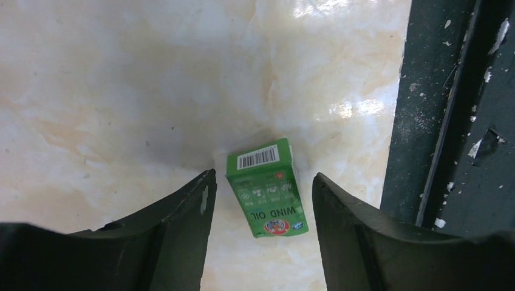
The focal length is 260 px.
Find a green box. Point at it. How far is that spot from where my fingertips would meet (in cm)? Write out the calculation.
Where the fingertips would meet: pixel (261, 179), depth ≈ 14.9 cm
Green box: pixel (260, 176), depth ≈ 13.4 cm
Forward = object depth − fingertip depth = 13.4 − 14.9 = -1.5 cm
Right of the fingertips ≈ -0.1 cm
Down from the fingertips ≈ -0.4 cm
Distance = √(forward² + right² + down²) = √((-1.5)² + (-0.1)² + (-0.4)²) = 1.6 cm
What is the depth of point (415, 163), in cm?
17.7
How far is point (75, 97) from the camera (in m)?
0.127
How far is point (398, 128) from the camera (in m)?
0.163
